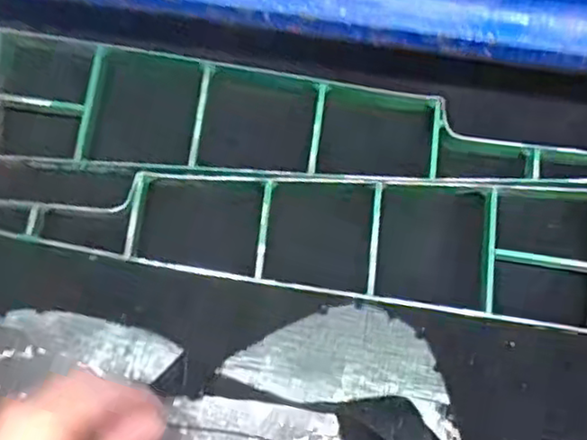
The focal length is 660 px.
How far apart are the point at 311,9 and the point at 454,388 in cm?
28.4

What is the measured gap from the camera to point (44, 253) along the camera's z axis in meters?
0.491

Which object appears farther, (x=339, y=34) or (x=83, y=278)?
(x=83, y=278)

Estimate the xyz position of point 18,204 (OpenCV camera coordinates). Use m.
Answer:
(-0.207, -0.011, 0.494)

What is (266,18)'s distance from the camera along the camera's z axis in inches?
17.07

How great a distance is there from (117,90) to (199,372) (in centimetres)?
22.1

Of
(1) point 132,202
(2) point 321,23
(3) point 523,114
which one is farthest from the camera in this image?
(3) point 523,114

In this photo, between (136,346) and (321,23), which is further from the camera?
(136,346)

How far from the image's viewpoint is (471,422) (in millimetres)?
476

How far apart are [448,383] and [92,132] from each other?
1.068 feet

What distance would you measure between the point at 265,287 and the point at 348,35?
7.20 inches

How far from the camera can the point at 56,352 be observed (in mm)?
510

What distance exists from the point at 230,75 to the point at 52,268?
199mm

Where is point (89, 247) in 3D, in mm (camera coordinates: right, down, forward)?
(-153, 21, 493)

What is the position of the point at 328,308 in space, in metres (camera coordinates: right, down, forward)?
(0.026, 0.066, 0.491)

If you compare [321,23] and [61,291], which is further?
[61,291]

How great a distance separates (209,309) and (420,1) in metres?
0.254

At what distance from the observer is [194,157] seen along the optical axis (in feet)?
1.586

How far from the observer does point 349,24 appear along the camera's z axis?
1.394ft

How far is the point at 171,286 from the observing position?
1.582 ft

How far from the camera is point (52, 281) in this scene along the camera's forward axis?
1.634 ft

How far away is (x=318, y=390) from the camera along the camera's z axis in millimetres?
485

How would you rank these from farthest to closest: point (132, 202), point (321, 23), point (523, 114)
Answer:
point (523, 114)
point (132, 202)
point (321, 23)
